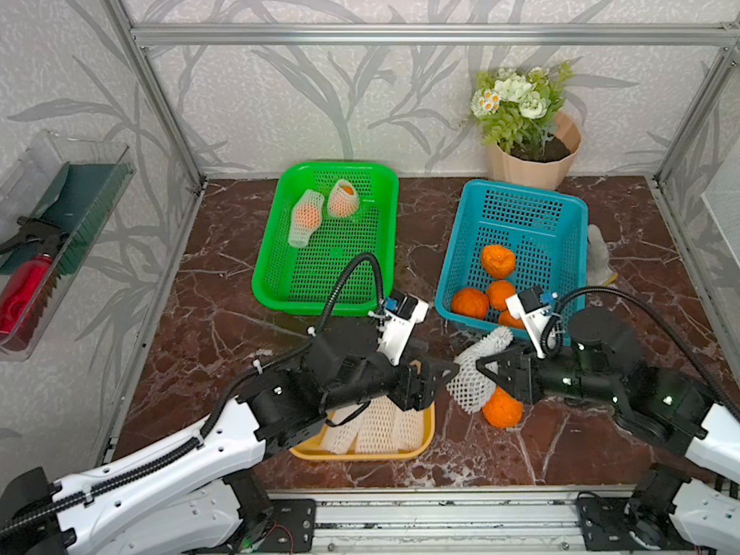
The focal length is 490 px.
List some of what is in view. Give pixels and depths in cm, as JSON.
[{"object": "aluminium front rail", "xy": [345, 526], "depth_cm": 76.1}, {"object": "netted orange top left", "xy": [307, 211], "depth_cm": 106.9}]
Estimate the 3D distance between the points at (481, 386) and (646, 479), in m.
0.259
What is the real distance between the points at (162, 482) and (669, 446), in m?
0.525
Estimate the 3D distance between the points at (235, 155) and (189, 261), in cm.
29.6
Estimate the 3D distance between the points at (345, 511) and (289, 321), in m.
0.358
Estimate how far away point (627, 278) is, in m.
1.042
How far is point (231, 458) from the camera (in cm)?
49.9
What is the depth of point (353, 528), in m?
0.761
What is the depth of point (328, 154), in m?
1.225
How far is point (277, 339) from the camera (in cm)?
95.8
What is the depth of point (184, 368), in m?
0.918
